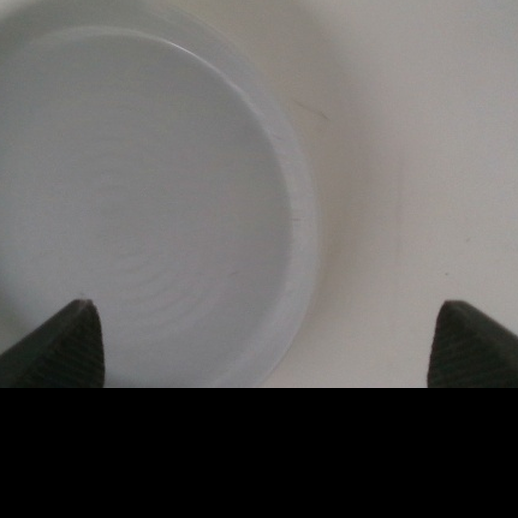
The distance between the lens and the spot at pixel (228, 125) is 22 centimetres.
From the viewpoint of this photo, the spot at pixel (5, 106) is 24 centimetres away.
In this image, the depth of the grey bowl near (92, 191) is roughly 23 centimetres.
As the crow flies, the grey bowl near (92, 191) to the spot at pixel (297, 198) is 9 centimetres.
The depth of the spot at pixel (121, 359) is 24 centimetres.
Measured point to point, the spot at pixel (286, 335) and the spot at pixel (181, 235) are 6 centimetres apart.
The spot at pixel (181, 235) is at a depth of 23 centimetres.
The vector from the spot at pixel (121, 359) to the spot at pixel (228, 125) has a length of 11 centimetres.
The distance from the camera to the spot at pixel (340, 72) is 21 centimetres.
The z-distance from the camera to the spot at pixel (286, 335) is 23 centimetres.
